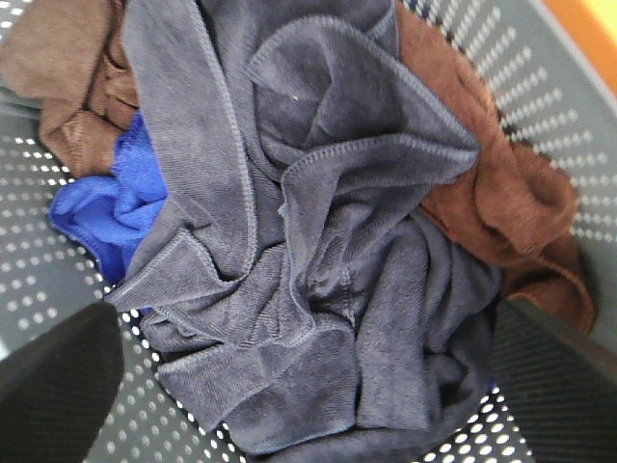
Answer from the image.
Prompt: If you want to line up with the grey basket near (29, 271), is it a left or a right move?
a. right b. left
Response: b. left

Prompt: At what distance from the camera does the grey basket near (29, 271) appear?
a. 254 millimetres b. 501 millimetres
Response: a. 254 millimetres

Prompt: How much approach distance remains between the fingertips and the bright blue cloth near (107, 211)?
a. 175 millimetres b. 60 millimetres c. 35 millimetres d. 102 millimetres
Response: a. 175 millimetres

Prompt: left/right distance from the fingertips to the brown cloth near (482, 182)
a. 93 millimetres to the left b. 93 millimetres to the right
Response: b. 93 millimetres to the right

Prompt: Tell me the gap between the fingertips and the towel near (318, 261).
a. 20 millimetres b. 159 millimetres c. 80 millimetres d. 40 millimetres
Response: b. 159 millimetres

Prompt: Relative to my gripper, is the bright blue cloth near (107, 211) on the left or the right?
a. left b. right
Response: a. left

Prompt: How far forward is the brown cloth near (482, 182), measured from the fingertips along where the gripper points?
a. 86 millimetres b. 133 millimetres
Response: b. 133 millimetres

